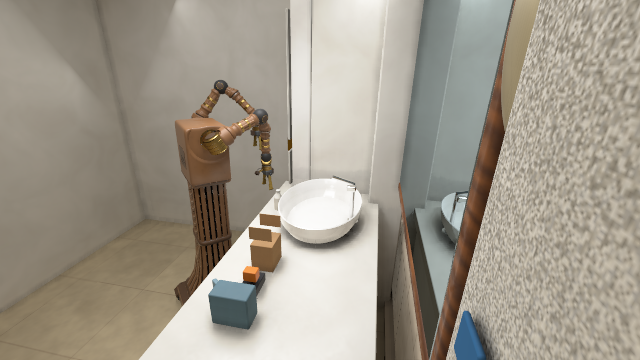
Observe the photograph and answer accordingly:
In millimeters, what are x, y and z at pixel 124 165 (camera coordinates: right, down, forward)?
(-2055, -152, 3054)

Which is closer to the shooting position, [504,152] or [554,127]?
[554,127]

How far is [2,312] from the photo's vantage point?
212.0 centimetres

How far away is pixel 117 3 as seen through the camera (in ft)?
8.405

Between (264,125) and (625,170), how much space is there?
68.12 inches

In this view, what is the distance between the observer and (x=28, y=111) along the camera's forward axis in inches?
85.36

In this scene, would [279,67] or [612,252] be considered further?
[279,67]

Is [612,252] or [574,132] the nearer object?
[612,252]

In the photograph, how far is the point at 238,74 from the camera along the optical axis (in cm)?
258.3

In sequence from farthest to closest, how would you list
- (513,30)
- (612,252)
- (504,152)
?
(513,30)
(504,152)
(612,252)

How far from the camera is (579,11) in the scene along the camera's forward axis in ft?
0.648

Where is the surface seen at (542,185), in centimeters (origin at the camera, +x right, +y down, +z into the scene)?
(16.9, 0.4, 22.1)

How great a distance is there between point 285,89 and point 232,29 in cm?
65.3

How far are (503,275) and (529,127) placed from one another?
0.443ft

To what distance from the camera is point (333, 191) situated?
6.523 feet

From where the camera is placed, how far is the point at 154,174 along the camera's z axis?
124.25 inches

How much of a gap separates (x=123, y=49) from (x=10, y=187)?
1.465 m

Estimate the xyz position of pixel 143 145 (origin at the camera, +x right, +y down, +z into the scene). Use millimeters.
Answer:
(-1852, -362, 3048)

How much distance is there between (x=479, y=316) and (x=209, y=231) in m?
1.821

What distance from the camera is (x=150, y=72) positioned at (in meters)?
2.737

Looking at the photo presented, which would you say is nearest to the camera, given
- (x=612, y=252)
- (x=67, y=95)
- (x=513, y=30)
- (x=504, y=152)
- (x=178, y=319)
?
(x=612, y=252)

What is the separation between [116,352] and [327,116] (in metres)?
2.031

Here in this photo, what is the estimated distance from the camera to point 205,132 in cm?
162.5
